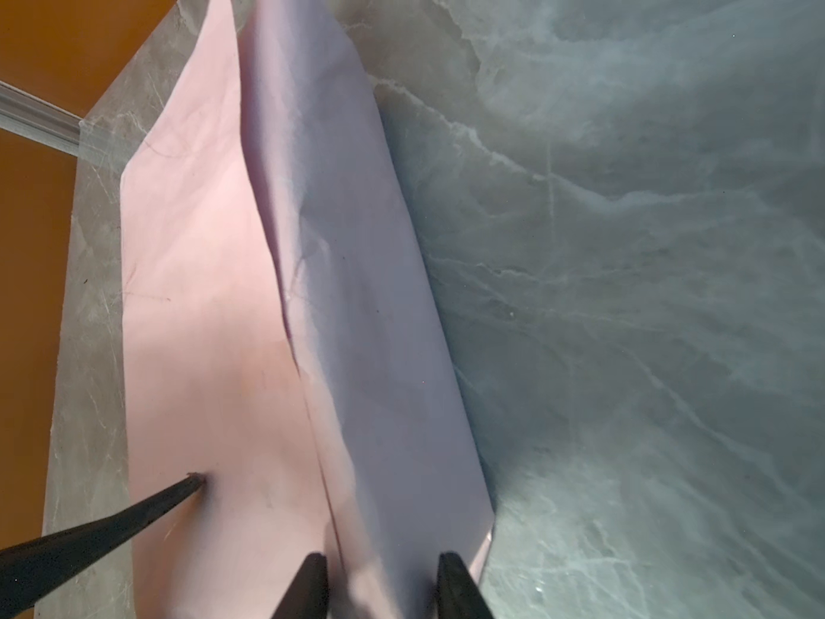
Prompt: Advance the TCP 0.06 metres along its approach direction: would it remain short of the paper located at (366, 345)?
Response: No.

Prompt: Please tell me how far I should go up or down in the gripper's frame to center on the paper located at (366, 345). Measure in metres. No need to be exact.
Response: Up: 0.04 metres.

